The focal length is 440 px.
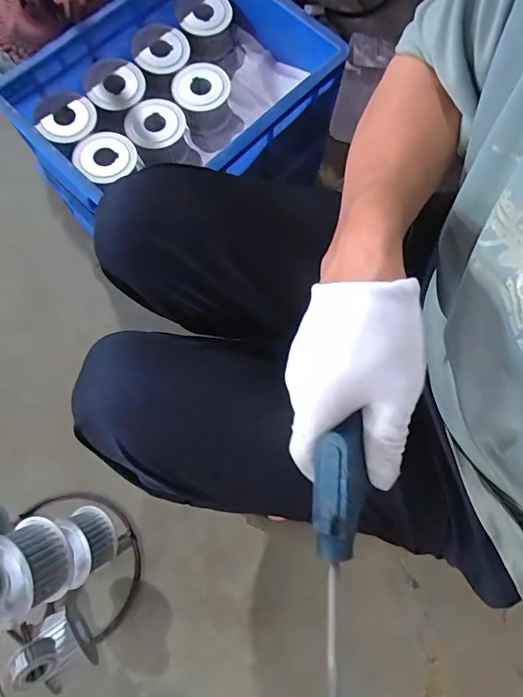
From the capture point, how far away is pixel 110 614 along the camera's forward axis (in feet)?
2.128

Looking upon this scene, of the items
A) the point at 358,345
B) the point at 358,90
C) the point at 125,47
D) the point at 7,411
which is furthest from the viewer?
the point at 358,90

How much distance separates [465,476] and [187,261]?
0.941ft

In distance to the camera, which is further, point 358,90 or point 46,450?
point 358,90

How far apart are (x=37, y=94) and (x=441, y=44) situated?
51.0 centimetres

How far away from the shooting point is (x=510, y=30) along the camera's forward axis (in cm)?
23.9

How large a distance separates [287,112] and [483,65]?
36.8cm

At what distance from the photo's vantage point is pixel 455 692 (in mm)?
652

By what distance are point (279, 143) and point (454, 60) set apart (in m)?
0.396

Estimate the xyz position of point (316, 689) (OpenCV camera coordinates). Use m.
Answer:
(0.077, 0.483, 0.621)

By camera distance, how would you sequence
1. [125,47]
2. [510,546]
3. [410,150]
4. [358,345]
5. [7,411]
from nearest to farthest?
[358,345]
[410,150]
[510,546]
[125,47]
[7,411]

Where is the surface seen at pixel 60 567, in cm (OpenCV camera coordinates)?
(-19.4, 21.1, 42.4)

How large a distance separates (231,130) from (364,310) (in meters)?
0.537

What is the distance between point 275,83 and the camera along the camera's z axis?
0.696m

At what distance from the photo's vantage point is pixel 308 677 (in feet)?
2.056

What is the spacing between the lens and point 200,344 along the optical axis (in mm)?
385

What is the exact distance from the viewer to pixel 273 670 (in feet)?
2.090

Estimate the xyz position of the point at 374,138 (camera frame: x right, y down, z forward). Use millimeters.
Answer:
(79, -148, 308)

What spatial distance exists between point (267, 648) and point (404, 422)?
1.861ft

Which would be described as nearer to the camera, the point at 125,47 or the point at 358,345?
the point at 358,345

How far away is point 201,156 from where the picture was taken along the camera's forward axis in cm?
67.6

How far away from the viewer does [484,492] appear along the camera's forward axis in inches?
13.78

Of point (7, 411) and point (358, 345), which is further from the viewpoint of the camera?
point (7, 411)
